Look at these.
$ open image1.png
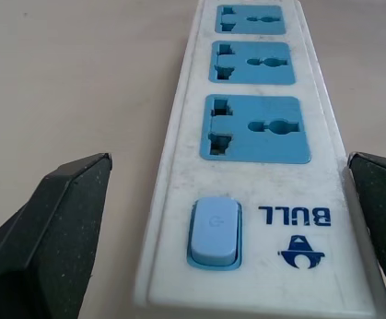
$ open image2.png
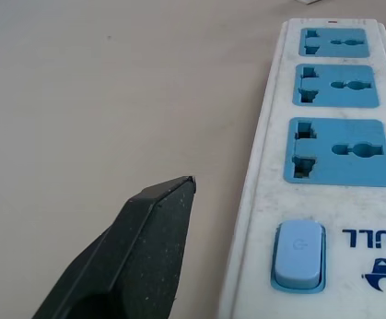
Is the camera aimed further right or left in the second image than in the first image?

Left.

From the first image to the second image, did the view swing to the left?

Yes.

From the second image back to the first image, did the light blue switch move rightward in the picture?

No.

